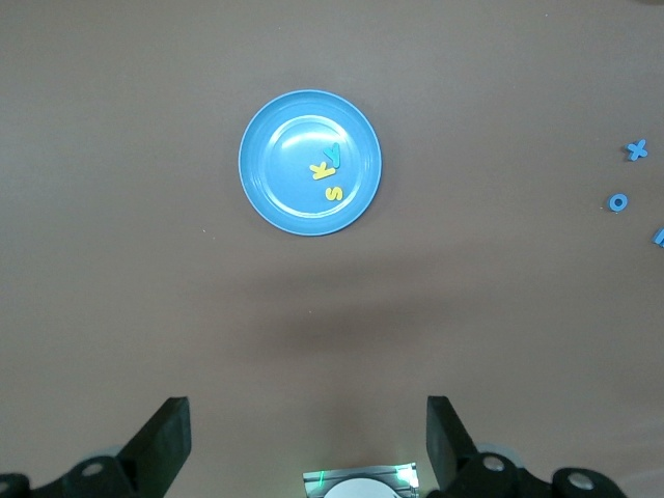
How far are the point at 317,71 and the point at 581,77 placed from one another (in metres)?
0.36

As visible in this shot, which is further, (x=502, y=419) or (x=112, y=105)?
(x=502, y=419)

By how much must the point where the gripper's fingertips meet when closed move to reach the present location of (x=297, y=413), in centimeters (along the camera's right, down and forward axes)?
(-5.2, 20.1, 49.7)

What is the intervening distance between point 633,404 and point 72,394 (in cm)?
92.0

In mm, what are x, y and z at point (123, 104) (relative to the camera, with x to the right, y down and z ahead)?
(-299, -211, 564)

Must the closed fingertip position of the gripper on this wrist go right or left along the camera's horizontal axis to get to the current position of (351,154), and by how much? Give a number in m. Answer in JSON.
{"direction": "right", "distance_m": 0.033}

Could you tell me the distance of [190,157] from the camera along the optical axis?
577 millimetres

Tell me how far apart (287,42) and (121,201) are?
1.090ft

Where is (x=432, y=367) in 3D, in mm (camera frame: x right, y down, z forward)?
(154, 182, 638)

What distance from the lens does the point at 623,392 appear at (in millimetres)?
640

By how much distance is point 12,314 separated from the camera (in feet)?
2.08

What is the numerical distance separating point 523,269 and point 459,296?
0.10 meters

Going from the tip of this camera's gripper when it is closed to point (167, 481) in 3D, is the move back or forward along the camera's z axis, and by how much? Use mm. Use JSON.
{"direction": "back", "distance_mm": 36}

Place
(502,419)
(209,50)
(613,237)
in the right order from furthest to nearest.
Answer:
(502,419) → (613,237) → (209,50)

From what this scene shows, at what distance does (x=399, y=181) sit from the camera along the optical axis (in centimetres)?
57.9

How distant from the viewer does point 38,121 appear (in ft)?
1.87

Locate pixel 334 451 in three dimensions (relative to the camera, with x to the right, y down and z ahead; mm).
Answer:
(-1, 335, 676)

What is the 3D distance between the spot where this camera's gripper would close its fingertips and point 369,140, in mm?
449

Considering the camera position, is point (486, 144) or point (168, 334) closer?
point (486, 144)

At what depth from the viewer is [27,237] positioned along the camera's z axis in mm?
608

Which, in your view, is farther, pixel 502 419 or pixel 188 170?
pixel 502 419

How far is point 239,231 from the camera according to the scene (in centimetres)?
59.9

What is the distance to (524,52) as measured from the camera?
53.8 centimetres

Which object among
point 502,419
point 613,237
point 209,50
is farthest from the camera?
point 502,419

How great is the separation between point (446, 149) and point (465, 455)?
0.51m

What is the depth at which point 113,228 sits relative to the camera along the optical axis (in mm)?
602

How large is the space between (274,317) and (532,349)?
408 millimetres
